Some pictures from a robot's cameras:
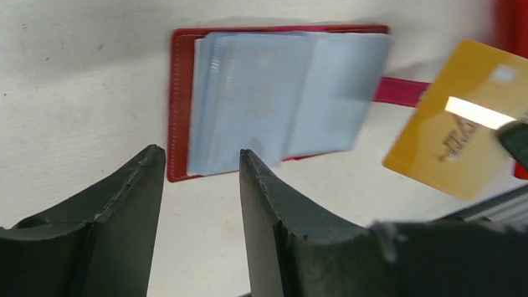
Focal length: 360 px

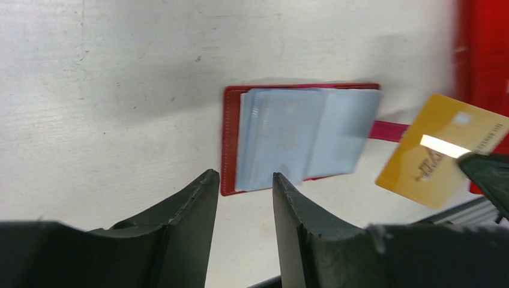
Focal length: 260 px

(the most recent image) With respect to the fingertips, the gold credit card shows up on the right side of the frame.
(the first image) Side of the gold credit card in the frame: right.
